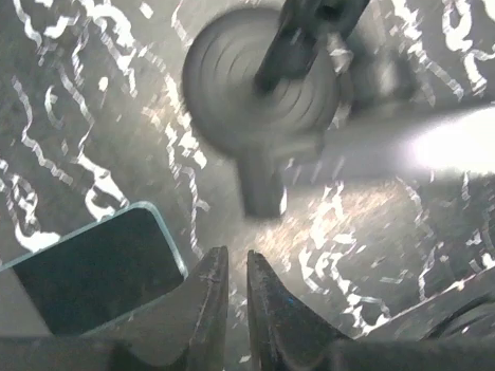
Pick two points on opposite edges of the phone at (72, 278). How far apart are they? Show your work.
Actual size ≈ 6.6 cm
Edges: (56, 244), (95, 326)
Size in the image = √((95 − 56)² + (326 − 244)²) = 91 px
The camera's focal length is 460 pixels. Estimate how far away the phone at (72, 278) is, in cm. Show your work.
Depth = focal length × actual size / size in the image = 460 × 6.6 / 91 = 33.4 cm
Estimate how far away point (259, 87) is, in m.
0.327
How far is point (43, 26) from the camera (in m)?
0.316
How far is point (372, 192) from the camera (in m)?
0.353
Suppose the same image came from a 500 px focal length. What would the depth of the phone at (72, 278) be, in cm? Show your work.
Depth = focal length × actual size / size in the image = 500 × 6.6 / 91 = 36.3 cm
